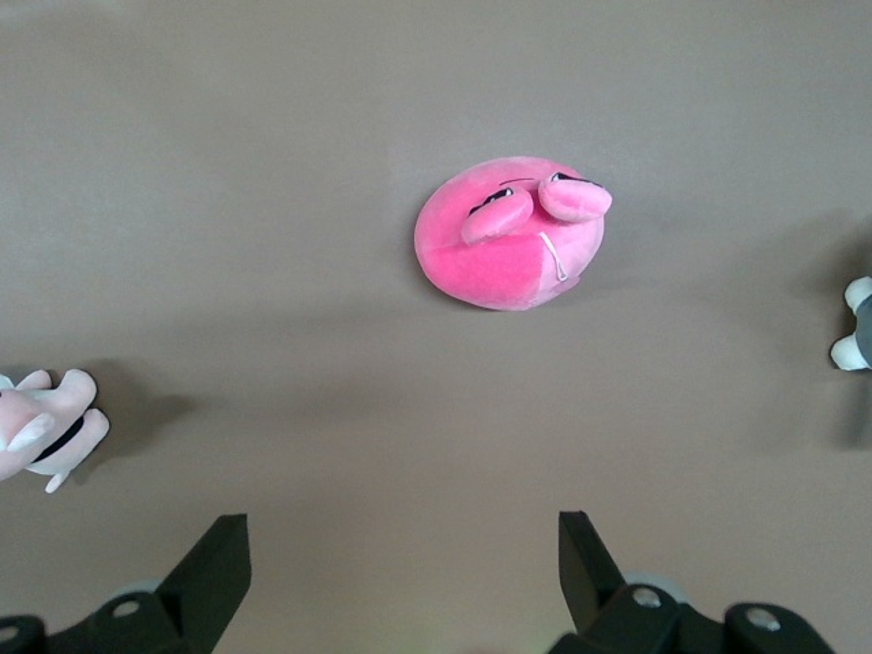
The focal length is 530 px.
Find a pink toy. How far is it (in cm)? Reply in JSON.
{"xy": [511, 239], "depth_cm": 46.8}
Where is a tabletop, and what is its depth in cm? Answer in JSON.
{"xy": [274, 205], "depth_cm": 60.2}
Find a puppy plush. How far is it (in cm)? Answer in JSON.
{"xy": [44, 423], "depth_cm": 51.3}
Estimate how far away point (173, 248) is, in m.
0.609
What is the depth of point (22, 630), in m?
0.096
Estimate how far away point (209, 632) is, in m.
0.121
